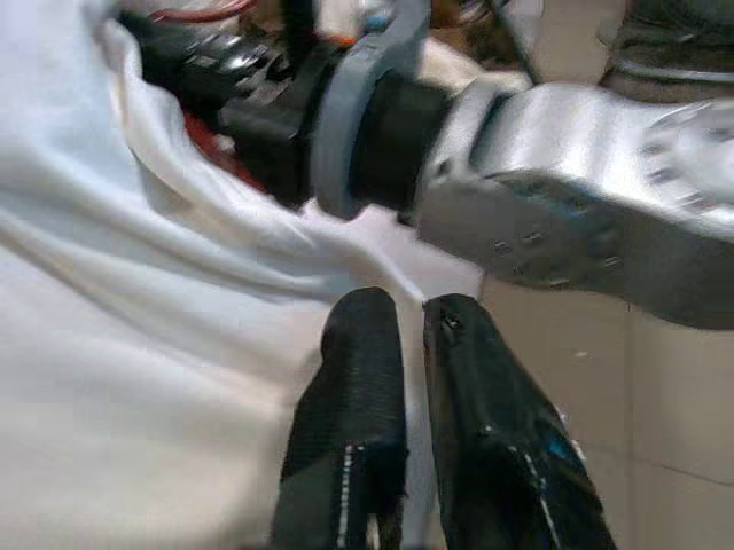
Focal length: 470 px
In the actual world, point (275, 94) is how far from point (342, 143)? 3.0 cm
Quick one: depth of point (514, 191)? 12.5 cm
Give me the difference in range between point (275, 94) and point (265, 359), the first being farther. 3.7 cm
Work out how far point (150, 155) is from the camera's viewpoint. 11.2 cm
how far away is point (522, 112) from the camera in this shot 13.5 cm
